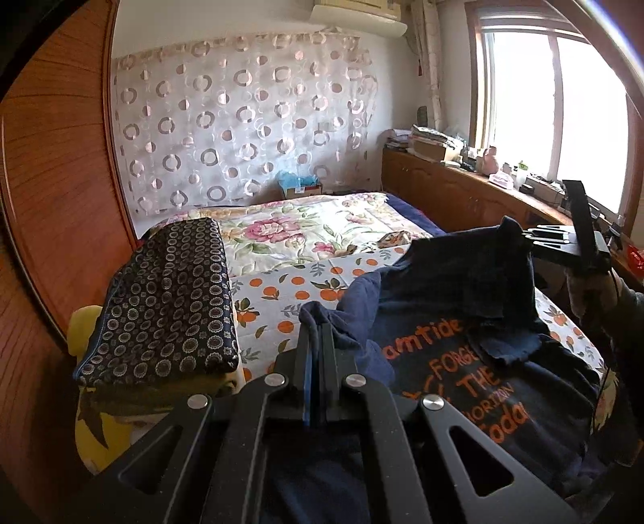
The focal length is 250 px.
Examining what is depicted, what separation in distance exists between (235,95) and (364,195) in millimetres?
1198

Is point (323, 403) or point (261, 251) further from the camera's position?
point (261, 251)

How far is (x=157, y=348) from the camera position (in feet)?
0.614

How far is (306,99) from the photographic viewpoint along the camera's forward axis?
1582mm

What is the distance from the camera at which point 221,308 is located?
9.31 inches

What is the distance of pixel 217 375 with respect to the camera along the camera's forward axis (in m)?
0.192

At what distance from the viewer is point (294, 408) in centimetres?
6.7

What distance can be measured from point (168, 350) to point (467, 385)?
0.964ft

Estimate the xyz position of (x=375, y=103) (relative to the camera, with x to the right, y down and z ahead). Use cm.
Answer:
(50.2, -145.3, 173.5)

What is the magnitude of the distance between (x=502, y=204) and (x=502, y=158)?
18.00 inches

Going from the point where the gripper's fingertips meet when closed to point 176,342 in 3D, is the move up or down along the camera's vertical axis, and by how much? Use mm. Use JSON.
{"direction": "down", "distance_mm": 26}

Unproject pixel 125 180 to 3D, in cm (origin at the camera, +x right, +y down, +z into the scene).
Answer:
(-147.2, -71.9, 141.6)

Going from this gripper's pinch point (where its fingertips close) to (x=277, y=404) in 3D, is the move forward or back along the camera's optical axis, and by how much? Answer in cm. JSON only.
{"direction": "back", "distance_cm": 6.2}

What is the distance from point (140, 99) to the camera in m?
1.124

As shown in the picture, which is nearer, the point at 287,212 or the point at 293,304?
the point at 293,304

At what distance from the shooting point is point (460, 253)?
0.965ft

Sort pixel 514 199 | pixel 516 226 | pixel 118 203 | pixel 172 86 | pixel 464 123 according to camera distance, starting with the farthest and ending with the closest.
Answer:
pixel 464 123 → pixel 172 86 → pixel 514 199 → pixel 118 203 → pixel 516 226

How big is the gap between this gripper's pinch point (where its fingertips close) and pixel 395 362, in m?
0.152

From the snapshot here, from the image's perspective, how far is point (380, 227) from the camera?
1121 millimetres

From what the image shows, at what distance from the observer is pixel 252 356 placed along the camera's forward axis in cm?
26.0

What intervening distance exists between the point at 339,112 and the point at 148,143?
151.0 cm

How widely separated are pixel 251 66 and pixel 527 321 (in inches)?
80.14

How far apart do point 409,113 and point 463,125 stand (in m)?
0.586

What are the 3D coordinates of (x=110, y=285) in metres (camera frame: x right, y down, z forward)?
(-0.304, 0.017, 0.277)

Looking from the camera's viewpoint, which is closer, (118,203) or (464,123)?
(118,203)

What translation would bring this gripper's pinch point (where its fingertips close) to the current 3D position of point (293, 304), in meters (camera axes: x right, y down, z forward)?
(-0.030, 0.006, 0.202)

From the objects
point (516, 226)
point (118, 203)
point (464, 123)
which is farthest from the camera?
point (464, 123)
